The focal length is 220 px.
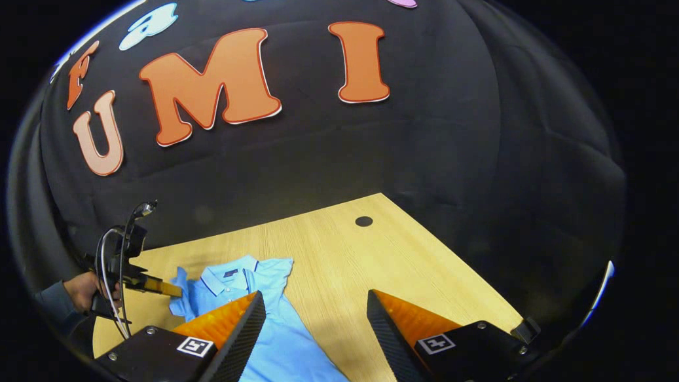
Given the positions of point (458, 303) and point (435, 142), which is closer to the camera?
point (458, 303)

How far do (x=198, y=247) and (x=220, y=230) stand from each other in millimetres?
104

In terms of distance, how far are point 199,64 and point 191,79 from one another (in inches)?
1.93

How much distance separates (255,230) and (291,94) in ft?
1.56

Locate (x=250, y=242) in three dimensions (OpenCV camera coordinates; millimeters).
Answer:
(-260, 173, 564)

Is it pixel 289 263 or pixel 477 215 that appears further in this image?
pixel 477 215

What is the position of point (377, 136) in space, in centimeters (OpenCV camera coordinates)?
(12.0, -18.9, 62.3)

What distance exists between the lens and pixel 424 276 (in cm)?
39.5

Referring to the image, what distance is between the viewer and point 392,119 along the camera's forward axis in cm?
60.5

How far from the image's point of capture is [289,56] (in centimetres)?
41.5

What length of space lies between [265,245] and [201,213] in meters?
0.24

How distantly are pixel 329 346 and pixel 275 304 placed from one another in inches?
5.75

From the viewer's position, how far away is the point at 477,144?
0.61 meters

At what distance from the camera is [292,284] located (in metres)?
0.41

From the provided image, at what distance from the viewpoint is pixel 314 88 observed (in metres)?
0.48

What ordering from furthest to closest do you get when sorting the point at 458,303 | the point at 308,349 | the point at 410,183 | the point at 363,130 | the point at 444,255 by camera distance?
the point at 410,183 > the point at 363,130 > the point at 444,255 > the point at 458,303 > the point at 308,349

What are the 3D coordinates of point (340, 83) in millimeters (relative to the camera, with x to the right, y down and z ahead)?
(13, -325, 497)

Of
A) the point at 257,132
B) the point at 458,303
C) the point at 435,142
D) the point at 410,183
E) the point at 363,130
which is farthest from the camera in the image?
the point at 410,183

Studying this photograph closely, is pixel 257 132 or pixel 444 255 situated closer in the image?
pixel 444 255

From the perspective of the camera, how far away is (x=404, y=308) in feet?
0.35

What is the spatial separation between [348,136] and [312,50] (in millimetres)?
297

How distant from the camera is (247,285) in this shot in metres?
0.39

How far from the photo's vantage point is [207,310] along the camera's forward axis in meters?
0.32
